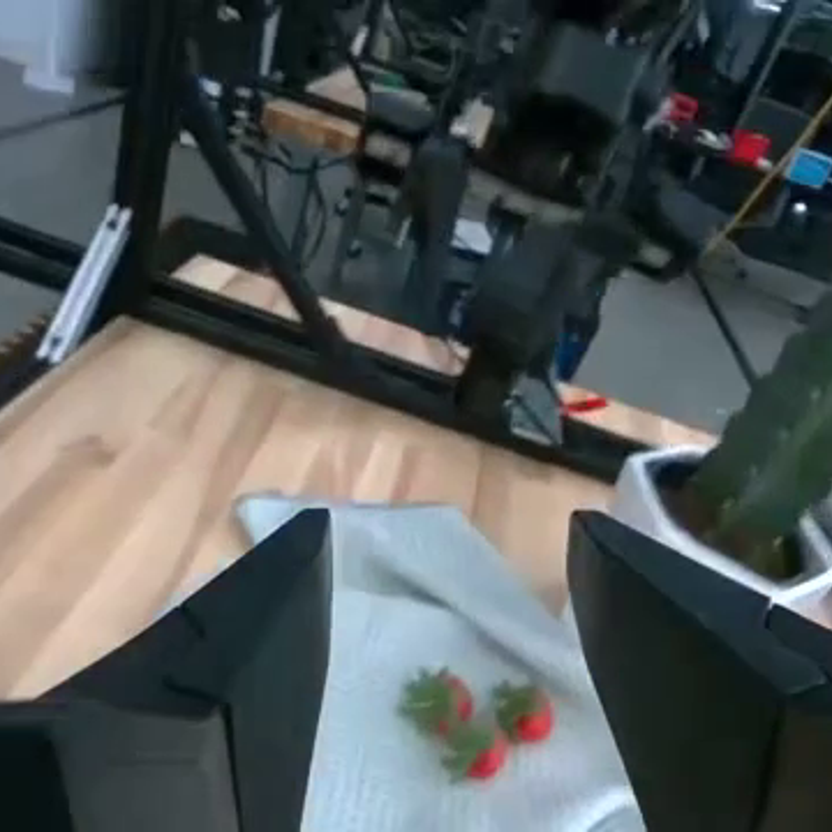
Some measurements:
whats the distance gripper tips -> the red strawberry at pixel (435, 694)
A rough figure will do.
36 centimeters
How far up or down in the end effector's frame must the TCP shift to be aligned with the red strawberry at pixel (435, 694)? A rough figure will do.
down by 25 centimeters
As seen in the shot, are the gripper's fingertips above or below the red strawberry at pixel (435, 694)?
above
